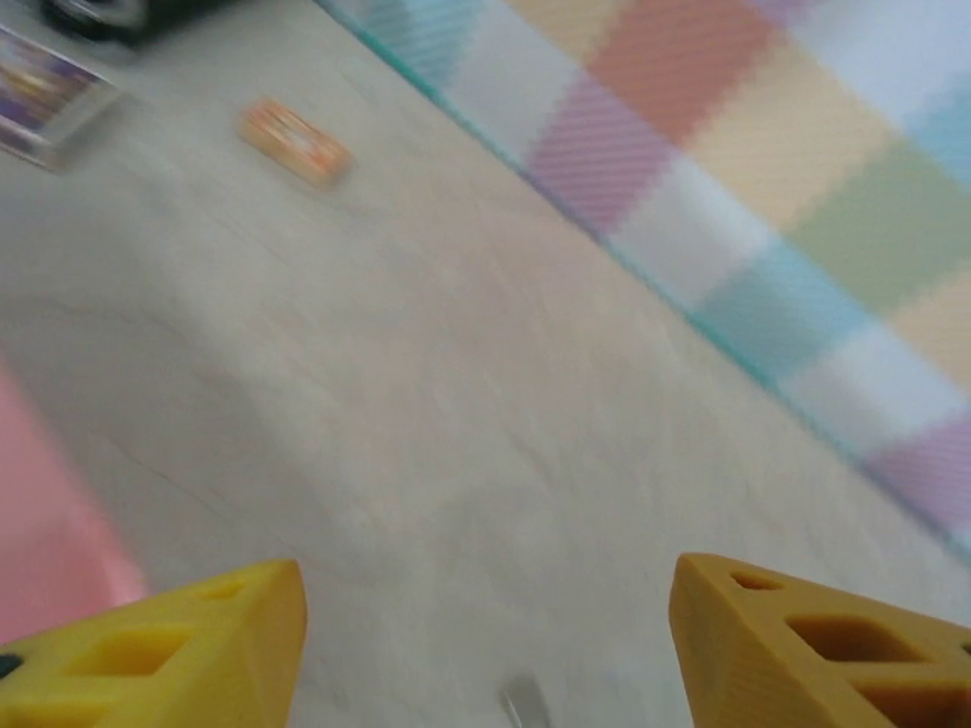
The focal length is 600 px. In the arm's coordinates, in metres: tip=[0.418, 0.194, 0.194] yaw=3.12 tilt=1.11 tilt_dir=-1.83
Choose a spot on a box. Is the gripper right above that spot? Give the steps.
Box: pixel (52, 97)
Going straight down, the gripper lands at: (292, 696)
Error right in the image ≈ -0.165 m
Error up in the image ≈ 0.255 m
Image right, in the arm's axes = (cos(yaw), sin(yaw)) = (cos(3.12), sin(3.12)) = (-1.000, 0.022)
Image up, in the arm's axes = (-sin(yaw), cos(yaw)) = (-0.022, -1.000)
Move = error right × image right + error up × image up = -0.165 × (-1.000, 0.022) + 0.255 × (-0.022, -1.000) = (0.159, -0.259) m
New position = tip + move = (0.418, 0.194) + (0.159, -0.259) = (0.577, -0.065) m
Length of the move = √(0.159² + (-0.259)²) = 0.304 m
Lined up (within 0.02 m)? 0.304 ≥ 0.02, so no
